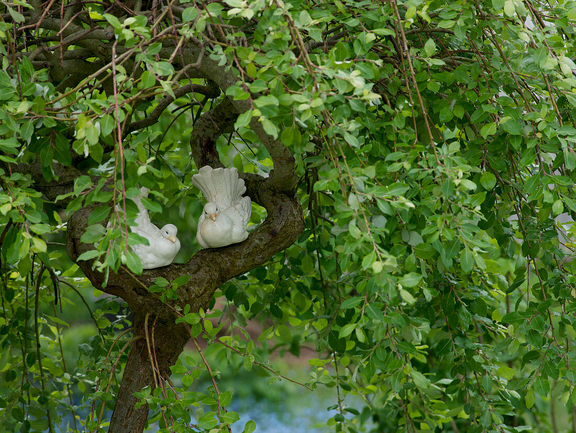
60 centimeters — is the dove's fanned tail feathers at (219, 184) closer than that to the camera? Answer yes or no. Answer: No
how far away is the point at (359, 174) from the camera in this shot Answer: Approximately 116 centimeters
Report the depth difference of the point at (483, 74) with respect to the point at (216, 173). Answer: Approximately -20 centimeters
